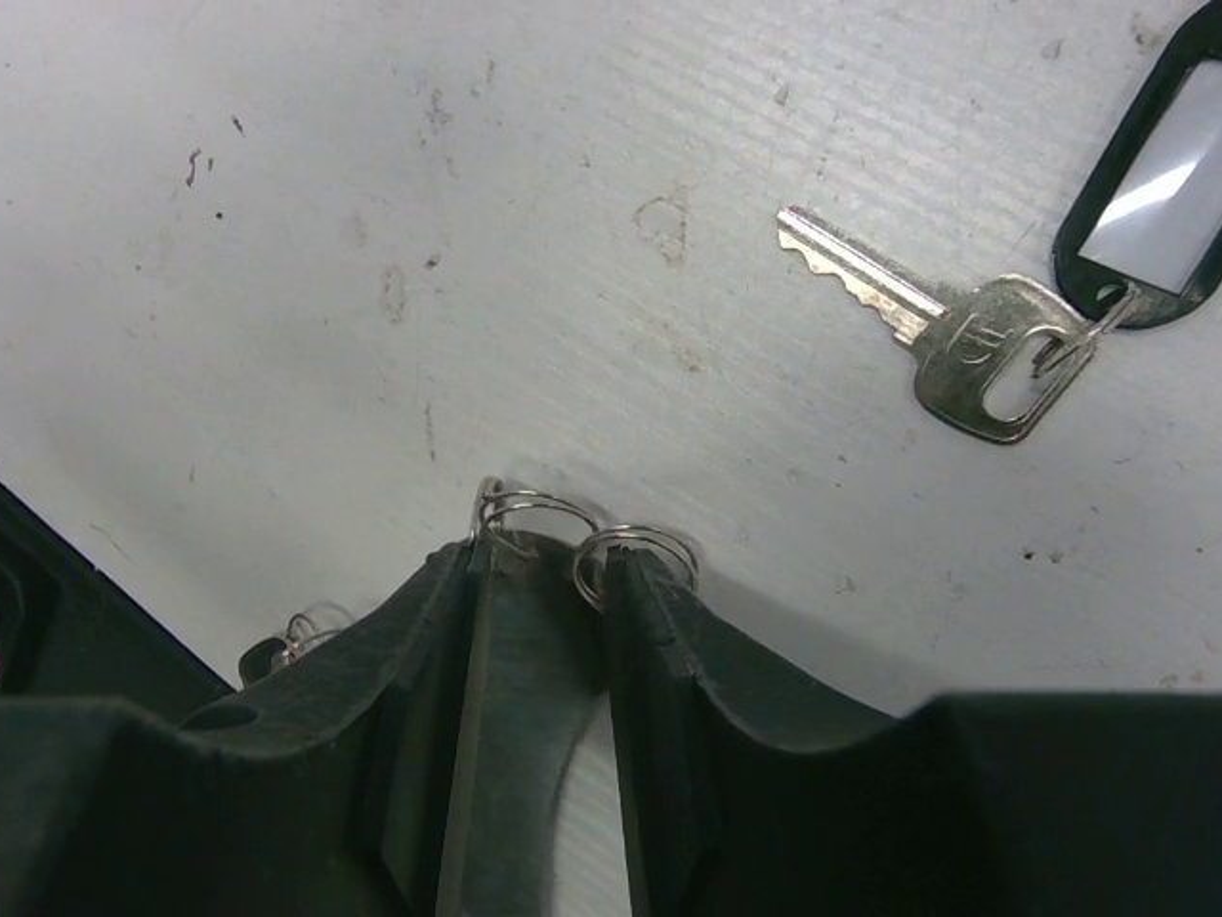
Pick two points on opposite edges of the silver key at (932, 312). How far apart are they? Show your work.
True size ≈ 5.2 cm
Edges: (782, 212), (1058, 397)
Size in the image = √((1058 - 782)² + (397 - 212)²) = 332 px
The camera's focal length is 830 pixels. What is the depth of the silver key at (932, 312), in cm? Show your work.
Distance = focal length · true size / size in the image = 830 · 5.2 / 332 = 13.0 cm
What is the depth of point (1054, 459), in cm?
12.9
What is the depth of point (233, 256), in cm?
18.9
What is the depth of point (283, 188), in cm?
18.1
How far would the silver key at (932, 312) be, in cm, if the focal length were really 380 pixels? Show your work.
Distance = focal length · true size / size in the image = 380 · 5.2 / 332 = 6.0 cm
